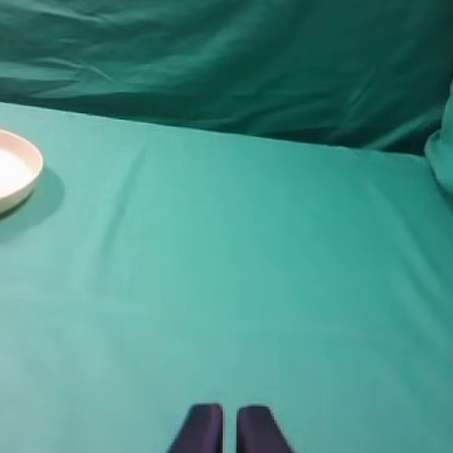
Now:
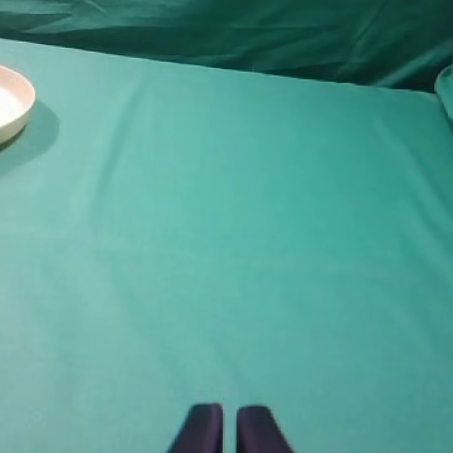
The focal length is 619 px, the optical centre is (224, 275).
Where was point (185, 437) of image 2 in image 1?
on the gripper
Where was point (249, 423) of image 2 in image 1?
on the gripper
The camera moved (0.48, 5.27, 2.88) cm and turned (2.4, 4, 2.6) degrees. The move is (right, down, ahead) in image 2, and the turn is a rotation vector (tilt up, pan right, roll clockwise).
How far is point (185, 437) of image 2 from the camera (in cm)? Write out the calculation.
In image 1: it moves with the camera, so can't triangulate
Depth ≈ 10.1 cm
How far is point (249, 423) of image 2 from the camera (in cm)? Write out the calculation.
In image 1: it moves with the camera, so can't triangulate
Depth ≈ 10.6 cm
